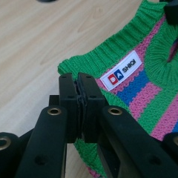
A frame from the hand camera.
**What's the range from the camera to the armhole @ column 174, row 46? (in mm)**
175 millimeters

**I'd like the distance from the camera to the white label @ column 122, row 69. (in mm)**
150 millimeters

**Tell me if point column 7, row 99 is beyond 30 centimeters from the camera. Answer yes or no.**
no

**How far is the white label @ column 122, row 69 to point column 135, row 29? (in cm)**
4 centimeters

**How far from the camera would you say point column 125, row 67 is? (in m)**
0.15 meters

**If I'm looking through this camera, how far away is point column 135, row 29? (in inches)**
6 inches

